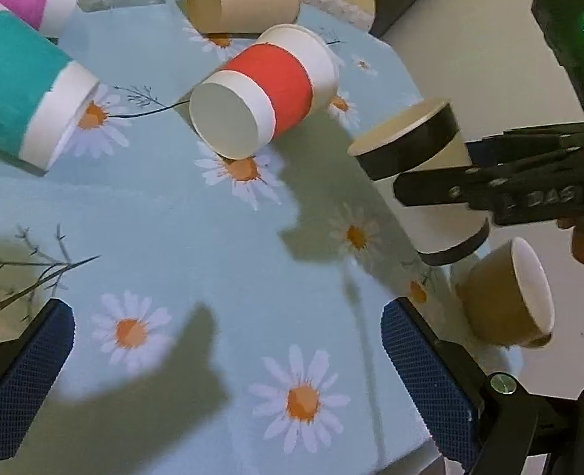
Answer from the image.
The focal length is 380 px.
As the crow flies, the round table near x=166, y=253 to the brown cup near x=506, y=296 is 0.28 m.
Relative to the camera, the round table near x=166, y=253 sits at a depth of 0.19 m.
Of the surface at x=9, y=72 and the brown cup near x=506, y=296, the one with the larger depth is the brown cup near x=506, y=296.
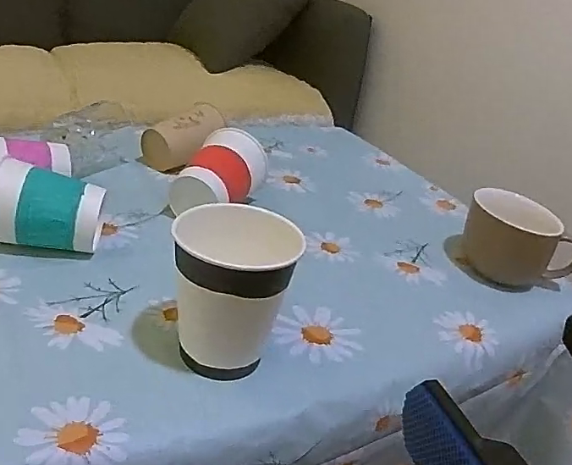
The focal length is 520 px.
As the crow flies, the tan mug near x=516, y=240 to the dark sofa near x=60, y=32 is 1.28 m.
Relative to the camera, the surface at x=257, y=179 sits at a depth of 0.51 m.
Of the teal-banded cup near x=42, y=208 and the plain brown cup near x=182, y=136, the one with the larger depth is the plain brown cup.
